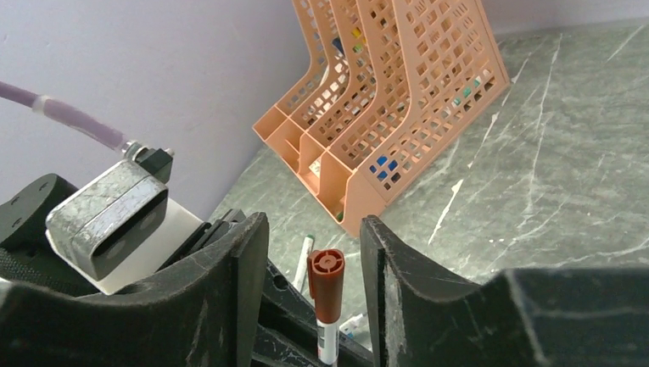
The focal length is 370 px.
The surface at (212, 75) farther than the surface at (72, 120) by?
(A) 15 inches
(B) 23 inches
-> (B) 23 inches
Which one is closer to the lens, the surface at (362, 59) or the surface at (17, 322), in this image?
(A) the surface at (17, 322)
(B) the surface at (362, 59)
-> (A) the surface at (17, 322)
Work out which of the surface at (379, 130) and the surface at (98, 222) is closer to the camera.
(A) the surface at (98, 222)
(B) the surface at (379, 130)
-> (A) the surface at (98, 222)
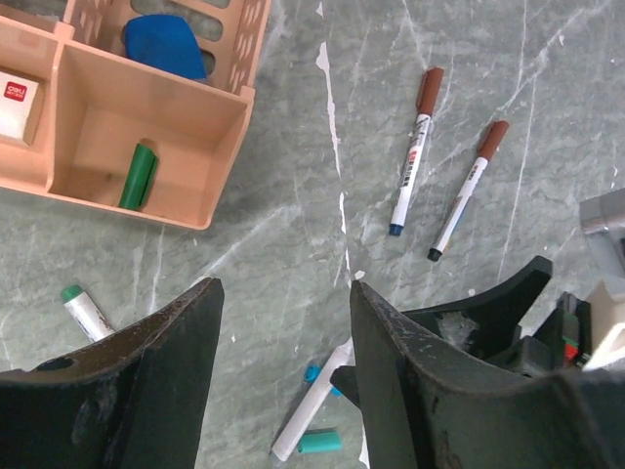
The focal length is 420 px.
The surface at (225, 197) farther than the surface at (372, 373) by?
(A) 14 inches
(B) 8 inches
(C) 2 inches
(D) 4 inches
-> (B) 8 inches
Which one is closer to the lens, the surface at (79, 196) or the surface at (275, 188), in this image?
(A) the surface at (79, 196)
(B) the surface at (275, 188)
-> (A) the surface at (79, 196)
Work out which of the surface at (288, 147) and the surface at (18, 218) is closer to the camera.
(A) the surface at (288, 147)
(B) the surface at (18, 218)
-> (B) the surface at (18, 218)
